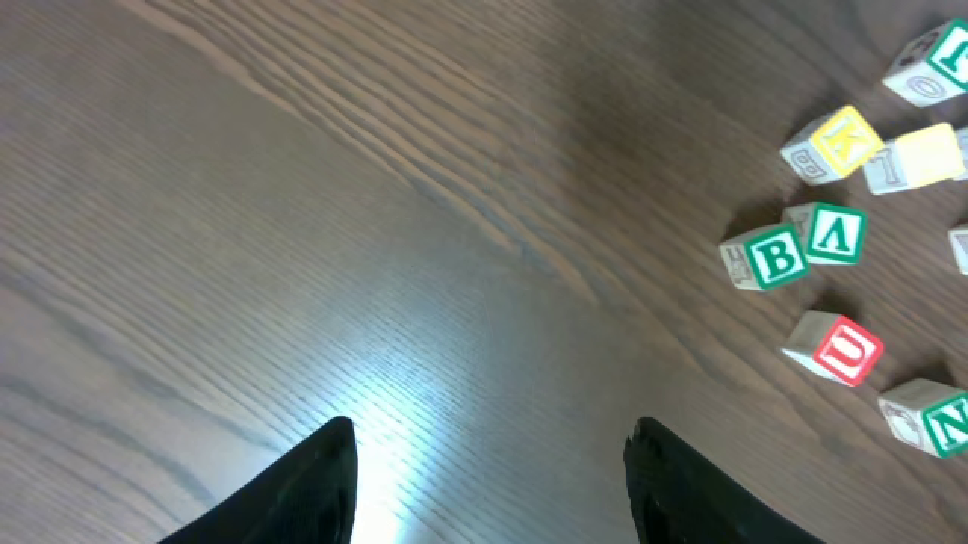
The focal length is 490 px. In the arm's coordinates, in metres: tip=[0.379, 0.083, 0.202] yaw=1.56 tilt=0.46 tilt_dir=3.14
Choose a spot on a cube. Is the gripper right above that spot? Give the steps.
Cube: pixel (835, 144)
Going straight down, the gripper lands at: (487, 329)
Offset right in the image ≈ 0.192 m
Offset up in the image ≈ 0.108 m
Image right, in the arm's axes = (cos(yaw), sin(yaw)) = (cos(1.56), sin(1.56)) = (0.011, 1.000)
Image up, in the arm's axes = (-sin(yaw), cos(yaw)) = (-1.000, 0.011)
Move = offset right · image right + offset up · image up = 0.192 · (0.011, 1.000) + 0.108 · (-1.000, 0.011) = (-0.106, 0.193) m
Target = tip + move = (0.379, 0.083) + (-0.106, 0.193) = (0.273, 0.276) m
Distance to move = √((-0.106)² + 0.193²) = 0.220 m
Lined up (within 0.02 m)? 0.220 ≥ 0.02, so no
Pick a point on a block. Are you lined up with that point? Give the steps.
Block: pixel (832, 345)
Going straight down, the gripper lands at: (487, 329)
Offset right in the image ≈ 0.192 m
Offset up in the image ≈ -0.004 m
Image right, in the arm's axes = (cos(yaw), sin(yaw)) = (cos(1.56), sin(1.56)) = (0.011, 1.000)
Image up, in the arm's axes = (-sin(yaw), cos(yaw)) = (-1.000, 0.011)
Move = offset right · image right + offset up · image up = 0.192 · (0.011, 1.000) + (-0.004) · (-1.000, 0.011) = (0.006, 0.192) m
Target = tip + move = (0.379, 0.083) + (0.006, 0.192) = (0.385, 0.275) m
Distance to move = √(0.006² + 0.192²) = 0.192 m
Lined up (within 0.02 m)? 0.192 ≥ 0.02, so no
